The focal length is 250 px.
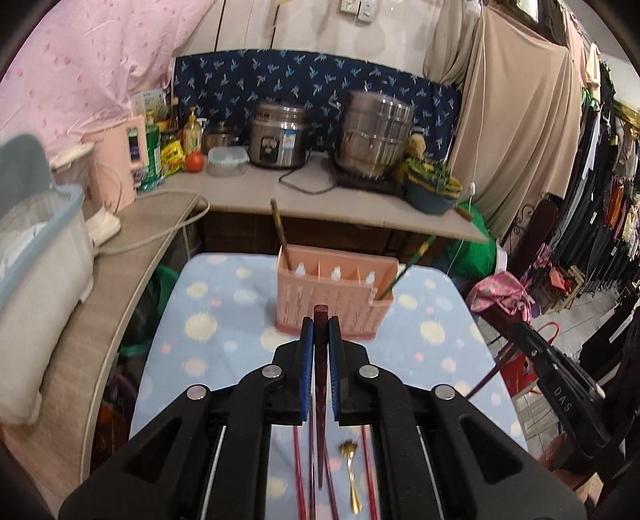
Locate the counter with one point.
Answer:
[150, 230]

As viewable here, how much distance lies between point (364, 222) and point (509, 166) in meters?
1.043

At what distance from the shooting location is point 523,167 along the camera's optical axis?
3.106 feet

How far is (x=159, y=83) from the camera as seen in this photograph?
2.414ft

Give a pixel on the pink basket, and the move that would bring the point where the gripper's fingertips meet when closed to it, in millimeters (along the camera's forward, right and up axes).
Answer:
(336,296), offset (223, 23, -19)

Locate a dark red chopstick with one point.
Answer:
[319, 400]

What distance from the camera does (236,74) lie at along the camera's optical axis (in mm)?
850

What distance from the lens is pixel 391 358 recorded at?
40.6cm

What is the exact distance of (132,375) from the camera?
448mm

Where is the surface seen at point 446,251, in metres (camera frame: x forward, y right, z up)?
(1.047, 0.590, 0.040)

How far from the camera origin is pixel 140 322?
0.522 m

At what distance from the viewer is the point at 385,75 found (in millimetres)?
900

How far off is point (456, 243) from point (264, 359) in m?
0.981

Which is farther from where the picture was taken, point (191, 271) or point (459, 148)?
point (459, 148)

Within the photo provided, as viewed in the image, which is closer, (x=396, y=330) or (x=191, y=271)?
(x=396, y=330)

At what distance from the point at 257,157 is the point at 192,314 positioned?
0.676 m

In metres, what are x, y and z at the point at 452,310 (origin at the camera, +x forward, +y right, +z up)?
(0.525, 0.318, -0.122)

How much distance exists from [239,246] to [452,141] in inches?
44.80

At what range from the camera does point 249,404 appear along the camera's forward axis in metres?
0.061

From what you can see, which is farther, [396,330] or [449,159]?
[449,159]
